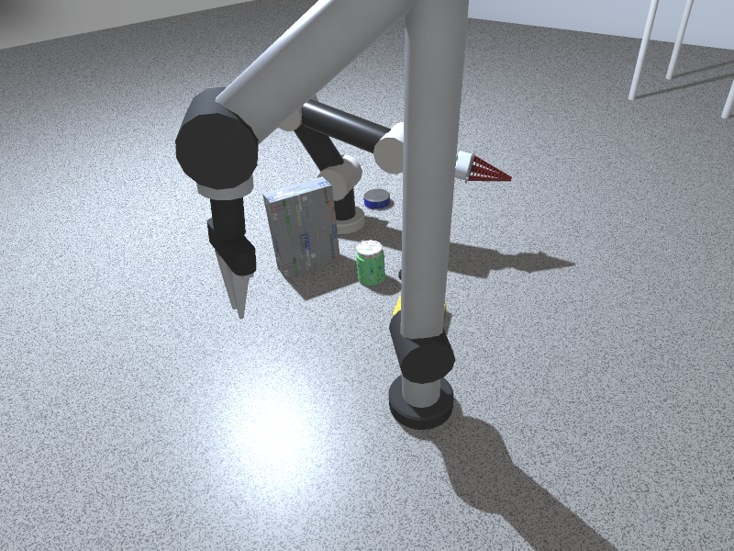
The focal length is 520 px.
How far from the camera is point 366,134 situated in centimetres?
130.5

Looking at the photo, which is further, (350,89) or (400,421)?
(350,89)

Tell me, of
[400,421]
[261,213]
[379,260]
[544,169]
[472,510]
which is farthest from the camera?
[544,169]

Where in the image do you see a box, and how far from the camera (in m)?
(303, 226), 1.321 m

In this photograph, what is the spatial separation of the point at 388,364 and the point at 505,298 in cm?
35.3

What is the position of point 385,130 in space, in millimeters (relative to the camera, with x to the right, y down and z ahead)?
(47, -363, 1295)

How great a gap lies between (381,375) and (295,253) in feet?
1.432

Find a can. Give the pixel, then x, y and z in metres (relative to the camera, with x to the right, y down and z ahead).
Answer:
[376,198], at (0.031, -0.243, 1.638)

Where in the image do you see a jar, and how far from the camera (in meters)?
(370,263), 1.283 meters

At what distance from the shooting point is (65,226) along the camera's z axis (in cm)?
169.4

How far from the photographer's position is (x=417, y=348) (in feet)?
2.790

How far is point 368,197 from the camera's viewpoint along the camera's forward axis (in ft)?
5.400

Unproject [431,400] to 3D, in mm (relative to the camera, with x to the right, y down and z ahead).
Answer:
(121, 233, 962)

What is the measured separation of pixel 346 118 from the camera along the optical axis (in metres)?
1.331

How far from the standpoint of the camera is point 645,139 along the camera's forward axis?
77.08 inches

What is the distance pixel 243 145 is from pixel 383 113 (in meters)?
1.868

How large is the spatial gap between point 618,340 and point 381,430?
0.562 metres

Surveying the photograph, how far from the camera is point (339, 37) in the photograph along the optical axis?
0.571 meters

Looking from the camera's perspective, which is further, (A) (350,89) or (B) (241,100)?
(A) (350,89)

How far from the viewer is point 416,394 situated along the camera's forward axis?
0.947 meters
